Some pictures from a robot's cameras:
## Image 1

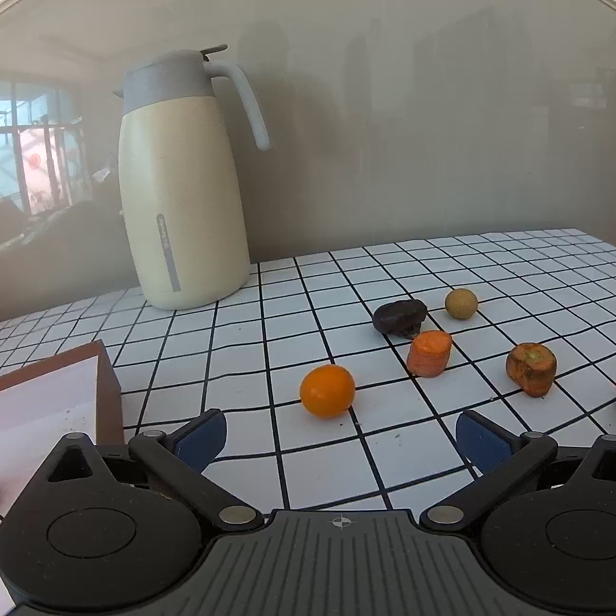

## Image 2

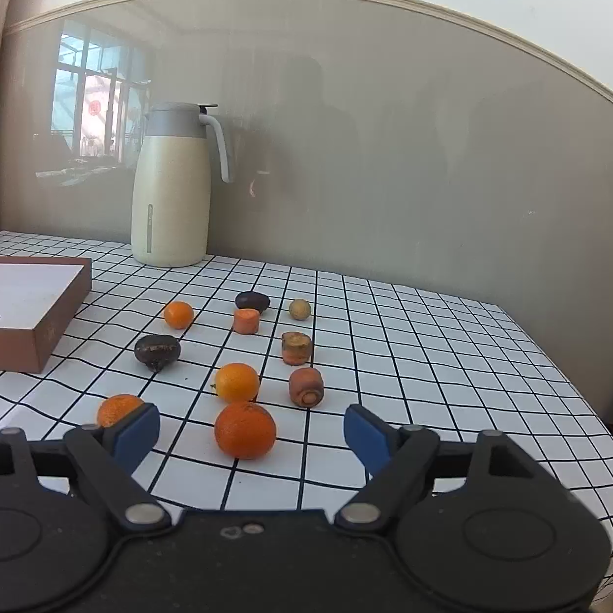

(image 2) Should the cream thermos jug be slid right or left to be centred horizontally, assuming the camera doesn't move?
Right.
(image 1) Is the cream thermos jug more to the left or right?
Left.
